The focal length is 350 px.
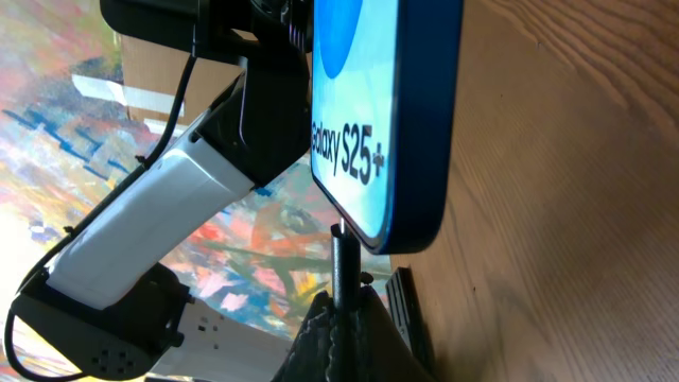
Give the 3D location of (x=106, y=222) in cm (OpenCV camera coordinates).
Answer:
(-16.6, 2.4, 24.7)

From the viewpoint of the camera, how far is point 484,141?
467mm

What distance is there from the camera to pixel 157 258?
271 millimetres

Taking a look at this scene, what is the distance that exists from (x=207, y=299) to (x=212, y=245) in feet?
1.174

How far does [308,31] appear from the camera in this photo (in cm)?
15.4

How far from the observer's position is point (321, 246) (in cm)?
116.0

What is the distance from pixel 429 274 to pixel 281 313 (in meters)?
1.071

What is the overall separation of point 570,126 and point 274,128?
299mm

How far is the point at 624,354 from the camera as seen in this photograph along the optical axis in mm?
255

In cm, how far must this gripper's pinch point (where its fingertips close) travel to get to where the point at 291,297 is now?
135.4

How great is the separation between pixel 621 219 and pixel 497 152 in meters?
0.181

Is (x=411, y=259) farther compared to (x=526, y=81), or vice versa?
(x=411, y=259)

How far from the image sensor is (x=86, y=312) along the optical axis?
274mm

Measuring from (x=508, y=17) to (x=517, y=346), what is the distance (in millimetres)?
415

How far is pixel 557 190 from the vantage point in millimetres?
339

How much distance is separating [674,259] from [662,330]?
4.9 centimetres

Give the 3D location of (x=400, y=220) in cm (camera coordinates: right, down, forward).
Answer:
(0.8, 0.4, 4.2)

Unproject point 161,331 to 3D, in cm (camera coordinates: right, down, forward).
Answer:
(-16.2, 13.2, 31.8)

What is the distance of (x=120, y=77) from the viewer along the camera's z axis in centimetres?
75.2

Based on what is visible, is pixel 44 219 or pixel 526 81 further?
pixel 44 219

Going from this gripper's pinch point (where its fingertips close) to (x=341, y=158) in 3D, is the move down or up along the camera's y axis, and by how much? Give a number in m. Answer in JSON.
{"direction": "up", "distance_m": 0.041}

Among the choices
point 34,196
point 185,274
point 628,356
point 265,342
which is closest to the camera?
point 628,356

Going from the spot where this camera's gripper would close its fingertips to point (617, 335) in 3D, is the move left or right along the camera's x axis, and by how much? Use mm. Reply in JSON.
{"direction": "right", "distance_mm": 216}

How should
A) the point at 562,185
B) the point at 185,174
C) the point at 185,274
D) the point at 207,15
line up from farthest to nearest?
the point at 185,274 > the point at 562,185 > the point at 185,174 > the point at 207,15

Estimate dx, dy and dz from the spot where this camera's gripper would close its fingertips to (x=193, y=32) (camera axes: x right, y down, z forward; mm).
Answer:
(-79, -122, 94)

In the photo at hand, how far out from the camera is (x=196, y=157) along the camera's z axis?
0.221 metres
